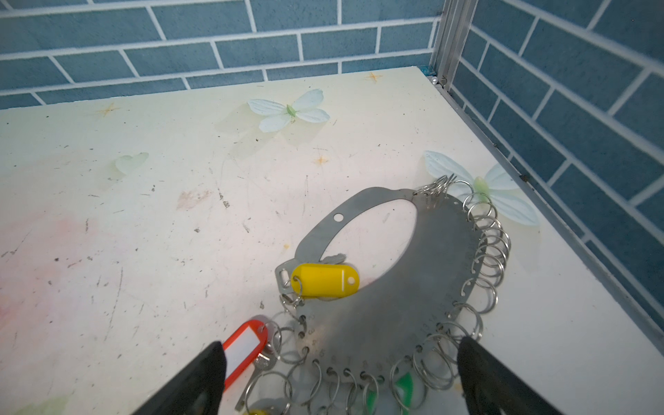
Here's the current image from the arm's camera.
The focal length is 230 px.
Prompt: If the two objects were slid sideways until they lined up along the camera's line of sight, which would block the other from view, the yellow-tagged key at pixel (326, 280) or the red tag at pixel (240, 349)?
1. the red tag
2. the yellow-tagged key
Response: 1

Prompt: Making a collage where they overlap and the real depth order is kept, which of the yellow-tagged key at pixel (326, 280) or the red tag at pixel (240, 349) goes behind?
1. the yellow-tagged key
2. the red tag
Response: 1

